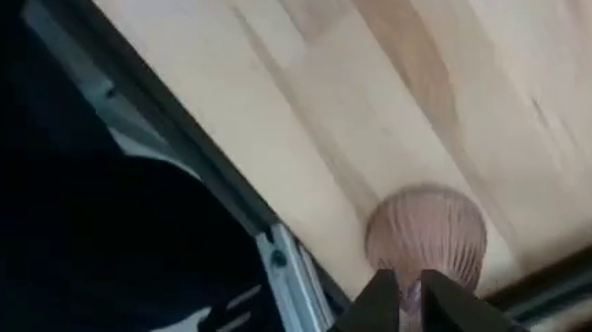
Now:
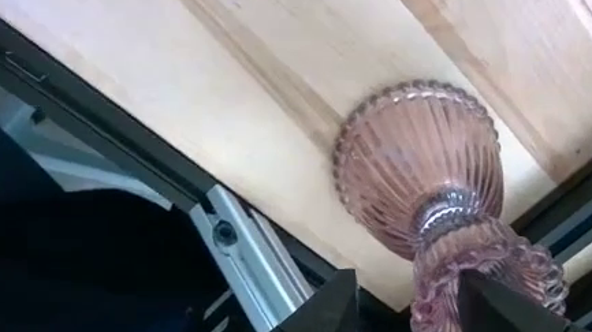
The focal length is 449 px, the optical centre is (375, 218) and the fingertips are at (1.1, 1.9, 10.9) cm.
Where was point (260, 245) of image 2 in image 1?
[301, 273]
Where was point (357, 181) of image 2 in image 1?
[381, 248]
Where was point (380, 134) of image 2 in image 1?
[402, 220]
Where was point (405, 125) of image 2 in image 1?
[421, 218]
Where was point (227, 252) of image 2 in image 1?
[277, 273]
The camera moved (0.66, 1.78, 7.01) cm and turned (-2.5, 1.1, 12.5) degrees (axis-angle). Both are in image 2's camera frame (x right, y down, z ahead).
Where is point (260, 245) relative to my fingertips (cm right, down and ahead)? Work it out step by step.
In image 1: (301, 273)
Lens distortion: small
With the camera's turn undone = (301, 273) rotated by (2.5, -1.1, -12.5) degrees = (304, 269)
Disparity in x = 304 - 260 = 44 px
Pixels from centre = 304 - 375 = -71 px
Depth = (focal length · move right - pixels from centre · move ahead) / disparity = (449 · 0.66 - (-71) · 7.01) / 44 = (296.34 - (-497.71)) / 44 = 794.05 / 44 = 18.0 cm
Right of the camera = (x - centre x) · depth / focal length = (260 - 375) · 18.0 / 449 = -4.6 cm
Down from the camera = (y - centre y) · depth / focal length = (245 - 218) · 18.0 / 449 = 1.1 cm
From the fingertips = (right, down, depth) - fingertips = (-4.6, 1.1, 18.0) - (1.1, 1.9, 10.9) = (-5.7, -0.8, 7.1) cm
Would closing now pinch that exact spot? no
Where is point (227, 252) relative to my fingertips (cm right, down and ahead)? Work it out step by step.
In image 1: (277, 273)
Lens distortion: small
With the camera's turn undone = (277, 273) rotated by (2.5, -1.1, -12.5) degrees = (281, 274)
Disparity in x = 281 - 227 = 54 px
Pixels from centre = 281 - 375 = -94 px
Depth = (focal length · move right - pixels from centre · move ahead) / disparity = (449 · 0.66 - (-94) · 7.01) / 54 = (296.34 - (-658.94)) / 54 = 955.28 / 54 = 17.7 cm
Right of the camera = (x - centre x) · depth / focal length = (227 - 375) · 17.7 / 449 = -5.8 cm
Down from the camera = (y - centre y) · depth / focal length = (252 - 218) · 17.7 / 449 = 1.3 cm
From the fingertips = (right, down, depth) - fingertips = (-5.8, 1.3, 17.7) - (1.1, 1.9, 10.9) = (-6.9, -0.6, 6.8) cm
Would closing now pinch that exact spot? no
